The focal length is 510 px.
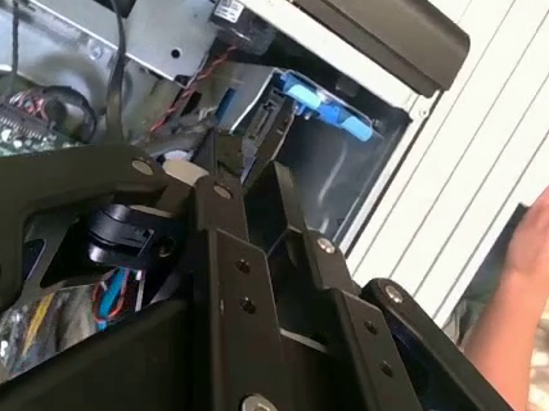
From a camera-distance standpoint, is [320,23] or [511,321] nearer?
[320,23]

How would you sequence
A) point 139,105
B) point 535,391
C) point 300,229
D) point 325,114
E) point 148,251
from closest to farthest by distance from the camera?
point 148,251
point 300,229
point 325,114
point 139,105
point 535,391

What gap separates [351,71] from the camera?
21.4 cm

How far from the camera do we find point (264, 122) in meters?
0.224

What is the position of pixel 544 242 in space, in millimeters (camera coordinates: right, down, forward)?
(340, 46, 675)

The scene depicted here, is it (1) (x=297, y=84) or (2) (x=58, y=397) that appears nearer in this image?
(2) (x=58, y=397)

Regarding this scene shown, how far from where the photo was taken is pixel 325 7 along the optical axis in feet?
0.658

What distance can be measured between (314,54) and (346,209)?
77 millimetres

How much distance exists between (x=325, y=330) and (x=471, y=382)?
0.100 feet

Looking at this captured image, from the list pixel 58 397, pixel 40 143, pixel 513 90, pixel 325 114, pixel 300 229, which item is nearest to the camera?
pixel 58 397

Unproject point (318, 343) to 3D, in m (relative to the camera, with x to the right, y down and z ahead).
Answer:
(0.008, 0.026, 0.095)

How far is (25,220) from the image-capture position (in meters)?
0.077

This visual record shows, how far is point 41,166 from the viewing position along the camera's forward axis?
0.297 feet

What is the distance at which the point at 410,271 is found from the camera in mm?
500

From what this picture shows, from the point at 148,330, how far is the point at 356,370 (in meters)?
0.034

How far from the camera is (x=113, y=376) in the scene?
0.218ft

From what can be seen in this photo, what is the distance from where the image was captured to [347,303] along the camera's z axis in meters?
0.100

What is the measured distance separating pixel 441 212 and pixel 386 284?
392 mm

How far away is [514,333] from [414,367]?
616 mm

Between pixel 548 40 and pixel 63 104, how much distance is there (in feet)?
1.391

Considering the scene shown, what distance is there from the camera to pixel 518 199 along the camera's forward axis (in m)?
0.528

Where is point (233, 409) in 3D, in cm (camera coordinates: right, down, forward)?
(-0.5, 2.5, 6.3)

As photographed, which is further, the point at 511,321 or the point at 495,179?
the point at 511,321
